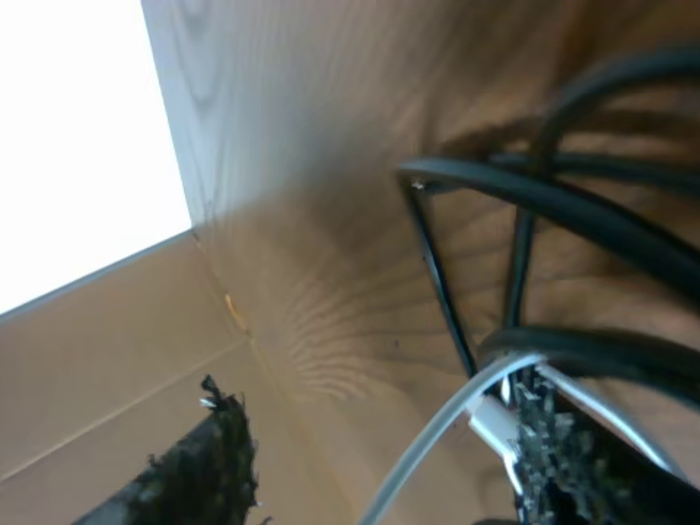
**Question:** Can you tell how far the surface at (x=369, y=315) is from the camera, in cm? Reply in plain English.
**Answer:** 25.2 cm, roughly.

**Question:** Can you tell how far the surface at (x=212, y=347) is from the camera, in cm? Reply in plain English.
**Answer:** 81.7 cm, roughly.

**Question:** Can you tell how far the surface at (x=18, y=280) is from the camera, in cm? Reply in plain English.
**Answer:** 72.0 cm, roughly.

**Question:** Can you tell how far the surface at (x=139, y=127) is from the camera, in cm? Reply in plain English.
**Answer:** 52.8 cm, roughly.

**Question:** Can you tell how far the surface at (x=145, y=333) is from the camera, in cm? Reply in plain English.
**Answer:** 79.9 cm, roughly.

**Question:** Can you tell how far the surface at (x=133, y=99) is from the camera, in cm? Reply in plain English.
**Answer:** 48.3 cm, roughly.

